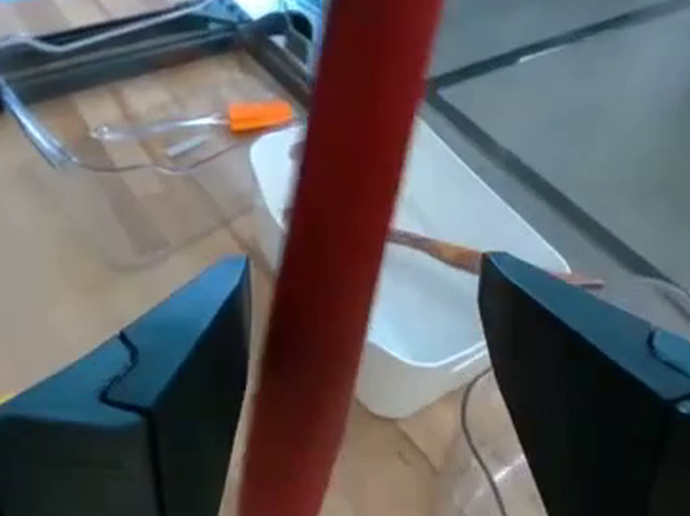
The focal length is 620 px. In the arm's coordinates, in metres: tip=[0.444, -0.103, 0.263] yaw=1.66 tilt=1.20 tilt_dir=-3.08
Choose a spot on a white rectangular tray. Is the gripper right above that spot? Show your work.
White rectangular tray: at (427, 299)
Spot straight below the gripper: (377, 285)
Error right in the image ~ 0.086 m
Error up in the image ~ 0.201 m (measured parallel to the ground, though from here the point appears below the landing spot)
Image right, in the arm's axes = (cos(yaw), sin(yaw)) = (cos(1.66), sin(1.66)) = (-0.089, 0.996)
Image up, in the arm's axes = (-sin(yaw), cos(yaw)) = (-0.996, -0.089)
Move = error right * image right + error up * image up = 0.086 * (-0.089, 0.996) + 0.201 * (-0.996, -0.089) = (-0.208, 0.068) m
Goal = tip + move = (0.444, -0.103) + (-0.208, 0.068) = (0.236, -0.035) m
Length of the move = sqrt((-0.208)**2 + 0.068**2) = 0.219 m
Lined up (within 0.02 m)? 0.219 >= 0.02, so no
